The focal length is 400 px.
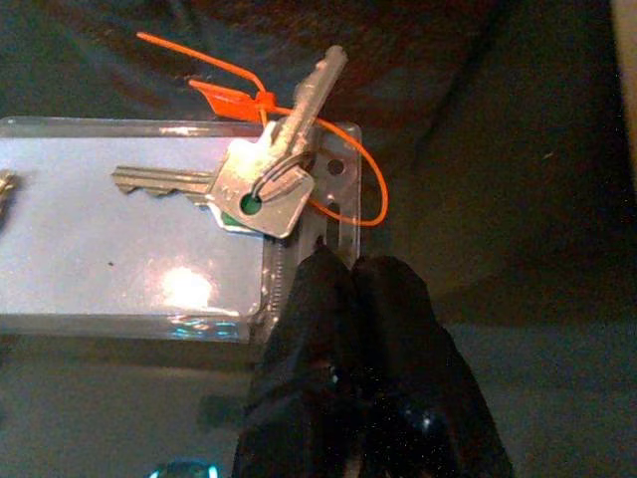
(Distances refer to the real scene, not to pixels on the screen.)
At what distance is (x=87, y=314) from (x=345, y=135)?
0.274 ft

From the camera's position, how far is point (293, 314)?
0.235 ft

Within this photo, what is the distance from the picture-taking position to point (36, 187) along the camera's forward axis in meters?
0.115

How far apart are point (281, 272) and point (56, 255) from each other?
6.2 centimetres

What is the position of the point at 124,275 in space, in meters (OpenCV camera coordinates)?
(-0.051, 0.011, 0.106)

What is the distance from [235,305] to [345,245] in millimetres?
32

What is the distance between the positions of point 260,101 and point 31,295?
0.080m

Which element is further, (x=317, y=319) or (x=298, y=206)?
(x=298, y=206)

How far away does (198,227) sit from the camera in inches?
4.26

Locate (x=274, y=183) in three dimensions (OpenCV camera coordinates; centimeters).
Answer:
(-1.1, -1.3, 10.3)

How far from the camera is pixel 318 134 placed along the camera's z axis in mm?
115

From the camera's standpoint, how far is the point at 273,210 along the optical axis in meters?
0.101

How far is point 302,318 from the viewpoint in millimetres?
68

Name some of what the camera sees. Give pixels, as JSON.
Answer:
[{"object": "clear plastic card sleeve", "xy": [119, 240]}, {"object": "orange zip tie", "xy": [385, 190]}]

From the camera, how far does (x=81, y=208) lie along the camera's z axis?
0.112m

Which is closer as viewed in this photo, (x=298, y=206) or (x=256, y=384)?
(x=256, y=384)

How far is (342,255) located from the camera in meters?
0.105
